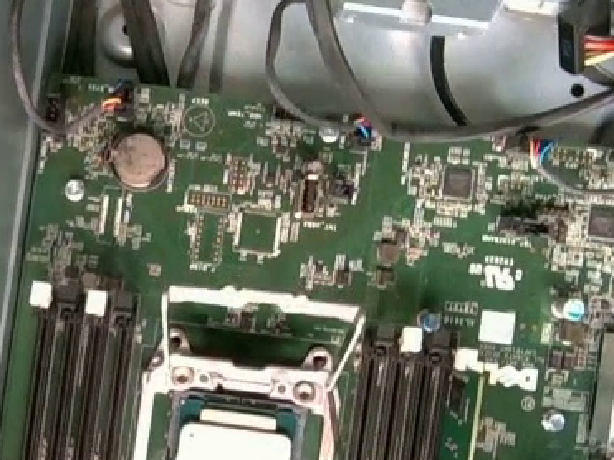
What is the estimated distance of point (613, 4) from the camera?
28.5 centimetres

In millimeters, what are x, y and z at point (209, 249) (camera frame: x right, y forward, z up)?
(-38, 250, -7)

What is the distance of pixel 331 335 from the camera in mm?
255

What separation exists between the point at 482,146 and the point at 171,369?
0.15 metres

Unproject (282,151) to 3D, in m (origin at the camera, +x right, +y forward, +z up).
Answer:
(-0.010, 0.254, 0.030)

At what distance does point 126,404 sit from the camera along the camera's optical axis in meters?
0.24

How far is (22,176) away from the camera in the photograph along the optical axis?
9.27 inches

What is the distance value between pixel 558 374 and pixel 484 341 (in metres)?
0.03

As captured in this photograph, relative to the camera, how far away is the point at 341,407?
0.837 ft

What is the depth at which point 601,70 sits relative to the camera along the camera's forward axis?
0.25m

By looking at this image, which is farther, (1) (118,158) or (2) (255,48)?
(2) (255,48)

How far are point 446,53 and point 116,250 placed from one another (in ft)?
0.51

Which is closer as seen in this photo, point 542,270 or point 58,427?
point 58,427

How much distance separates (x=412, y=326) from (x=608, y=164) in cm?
9.9

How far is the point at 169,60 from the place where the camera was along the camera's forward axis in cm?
26.6

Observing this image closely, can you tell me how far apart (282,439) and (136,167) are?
11.5cm

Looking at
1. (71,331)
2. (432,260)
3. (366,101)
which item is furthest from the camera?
(432,260)

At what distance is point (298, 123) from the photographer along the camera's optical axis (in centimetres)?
25.5

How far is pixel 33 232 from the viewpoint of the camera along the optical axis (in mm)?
242

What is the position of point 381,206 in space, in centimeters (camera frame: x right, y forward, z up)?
(2.8, 25.9, 0.9)

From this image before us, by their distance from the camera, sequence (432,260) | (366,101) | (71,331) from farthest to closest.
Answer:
(432,260)
(71,331)
(366,101)

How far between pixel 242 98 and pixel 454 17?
0.324 ft

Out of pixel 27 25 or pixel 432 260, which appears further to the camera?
pixel 432 260
